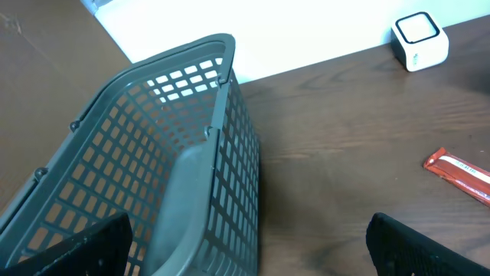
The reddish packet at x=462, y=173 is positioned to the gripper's right.
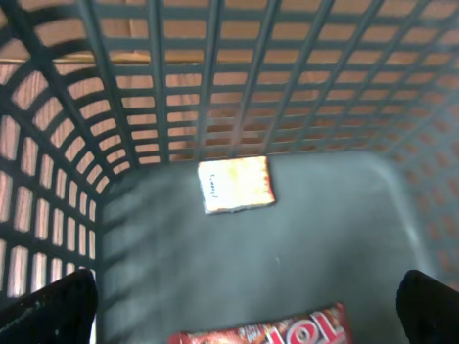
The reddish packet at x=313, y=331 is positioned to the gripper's right.
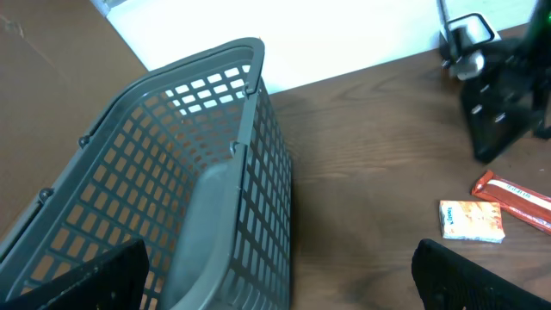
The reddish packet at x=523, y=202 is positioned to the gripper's right.
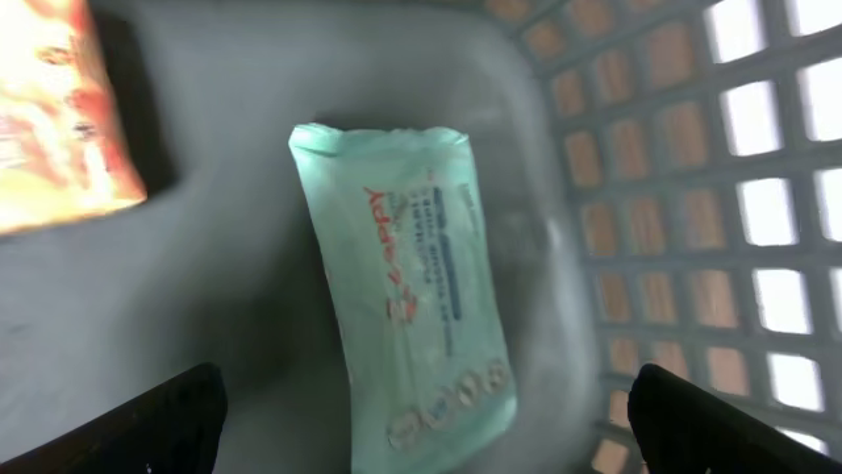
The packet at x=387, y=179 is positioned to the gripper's left.
